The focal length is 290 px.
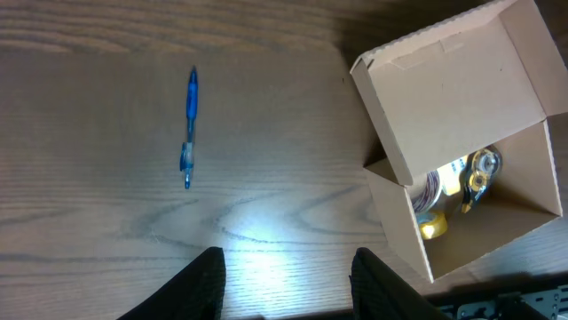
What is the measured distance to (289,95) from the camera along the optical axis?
14.49 inches

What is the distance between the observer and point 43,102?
0.319 metres

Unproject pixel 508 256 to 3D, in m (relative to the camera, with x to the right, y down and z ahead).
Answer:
(0.380, 0.163, 0.486)

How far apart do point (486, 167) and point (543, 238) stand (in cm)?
22.7

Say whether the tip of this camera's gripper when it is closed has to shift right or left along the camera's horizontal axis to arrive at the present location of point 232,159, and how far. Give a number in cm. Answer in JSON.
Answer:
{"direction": "left", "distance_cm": 6.7}

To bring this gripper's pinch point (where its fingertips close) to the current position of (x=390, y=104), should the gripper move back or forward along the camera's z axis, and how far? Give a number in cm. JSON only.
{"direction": "forward", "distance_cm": 21.7}

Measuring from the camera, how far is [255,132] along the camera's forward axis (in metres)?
0.369

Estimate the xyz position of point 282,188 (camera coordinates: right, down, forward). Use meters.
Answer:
(-0.004, 0.038, 0.389)

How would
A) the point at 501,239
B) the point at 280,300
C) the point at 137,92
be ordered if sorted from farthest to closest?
the point at 280,300
the point at 501,239
the point at 137,92

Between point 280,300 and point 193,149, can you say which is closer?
point 193,149

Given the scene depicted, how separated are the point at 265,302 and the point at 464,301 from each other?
321 millimetres

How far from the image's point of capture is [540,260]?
1.642 feet

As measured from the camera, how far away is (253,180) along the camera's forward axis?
380 millimetres

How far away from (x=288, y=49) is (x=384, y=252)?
1.063ft

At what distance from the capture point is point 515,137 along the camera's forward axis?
0.370m

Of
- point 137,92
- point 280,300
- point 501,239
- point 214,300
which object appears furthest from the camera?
point 280,300

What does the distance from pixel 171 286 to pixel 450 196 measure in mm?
462

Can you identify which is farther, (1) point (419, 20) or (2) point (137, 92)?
(1) point (419, 20)

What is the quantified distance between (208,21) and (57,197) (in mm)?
275

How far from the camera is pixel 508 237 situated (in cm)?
35.9

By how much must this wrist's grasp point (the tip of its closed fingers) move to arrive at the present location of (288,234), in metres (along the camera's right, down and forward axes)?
(0.005, 0.069, 0.308)

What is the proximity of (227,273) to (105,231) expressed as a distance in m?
0.165

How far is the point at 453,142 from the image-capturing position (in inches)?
12.45

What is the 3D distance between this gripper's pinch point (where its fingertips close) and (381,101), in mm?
260

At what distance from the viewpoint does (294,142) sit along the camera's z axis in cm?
38.1

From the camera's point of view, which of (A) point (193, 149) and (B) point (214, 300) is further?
(A) point (193, 149)

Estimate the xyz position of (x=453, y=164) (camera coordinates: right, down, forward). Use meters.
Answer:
(0.237, 0.006, 0.406)
